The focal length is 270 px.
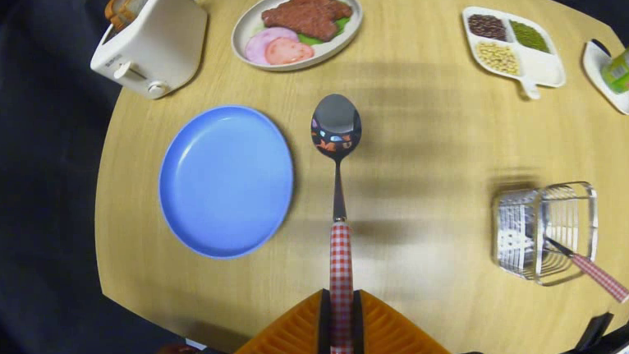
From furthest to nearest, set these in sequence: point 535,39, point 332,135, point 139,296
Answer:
point 139,296 → point 535,39 → point 332,135

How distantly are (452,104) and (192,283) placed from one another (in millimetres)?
455

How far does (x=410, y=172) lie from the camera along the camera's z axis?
29.0 centimetres

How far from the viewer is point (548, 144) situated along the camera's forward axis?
9.51 inches

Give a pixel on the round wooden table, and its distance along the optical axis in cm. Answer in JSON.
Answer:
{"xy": [418, 150], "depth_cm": 29.1}

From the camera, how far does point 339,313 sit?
0.118 meters

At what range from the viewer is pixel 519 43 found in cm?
25.7

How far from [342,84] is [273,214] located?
205 mm

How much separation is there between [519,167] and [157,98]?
1.907 ft

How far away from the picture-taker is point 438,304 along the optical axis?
259 mm

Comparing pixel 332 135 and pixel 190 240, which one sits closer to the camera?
pixel 332 135

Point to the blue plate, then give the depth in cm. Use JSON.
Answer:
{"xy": [226, 181], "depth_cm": 34.0}

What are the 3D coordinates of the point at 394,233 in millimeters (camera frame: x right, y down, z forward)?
(89, 73, 286)

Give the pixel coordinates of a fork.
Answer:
[590, 269]

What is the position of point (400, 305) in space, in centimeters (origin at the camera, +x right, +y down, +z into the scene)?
(9.7, 17.3, 27.1)

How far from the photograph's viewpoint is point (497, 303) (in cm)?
23.7

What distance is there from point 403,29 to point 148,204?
50.3 centimetres

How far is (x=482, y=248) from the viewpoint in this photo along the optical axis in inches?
10.04

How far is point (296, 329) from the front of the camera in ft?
0.309

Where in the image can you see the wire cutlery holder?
(544, 231)

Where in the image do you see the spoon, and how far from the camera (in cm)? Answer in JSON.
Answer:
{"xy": [337, 150], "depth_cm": 17.4}

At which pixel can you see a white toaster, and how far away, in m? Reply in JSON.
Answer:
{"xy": [149, 40], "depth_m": 0.276}

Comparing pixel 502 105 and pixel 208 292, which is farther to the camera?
pixel 208 292
